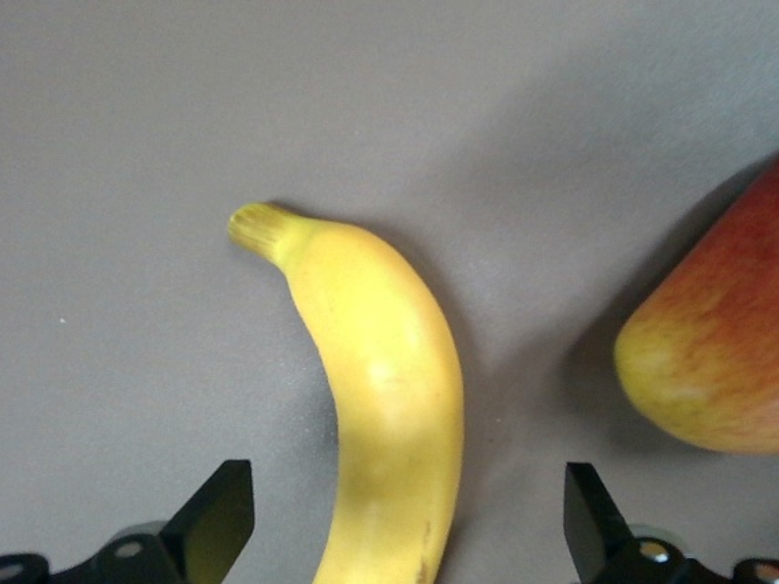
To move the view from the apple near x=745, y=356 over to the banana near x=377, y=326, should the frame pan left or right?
left
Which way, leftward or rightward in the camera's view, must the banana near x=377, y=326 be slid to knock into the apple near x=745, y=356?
rightward
